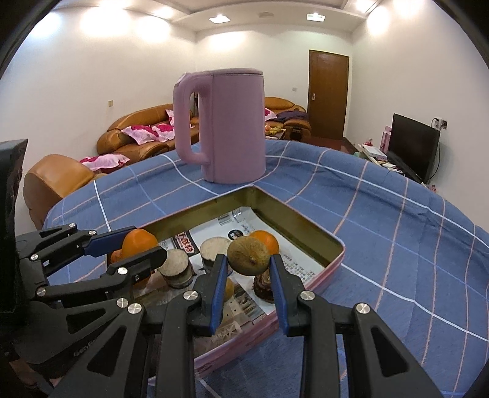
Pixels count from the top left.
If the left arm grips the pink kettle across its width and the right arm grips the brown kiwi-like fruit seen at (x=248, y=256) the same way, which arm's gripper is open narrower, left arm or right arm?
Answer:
Right arm.
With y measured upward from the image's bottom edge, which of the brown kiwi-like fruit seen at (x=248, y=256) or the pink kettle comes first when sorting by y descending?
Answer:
The pink kettle.
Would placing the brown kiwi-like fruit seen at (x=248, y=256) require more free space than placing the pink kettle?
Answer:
No.
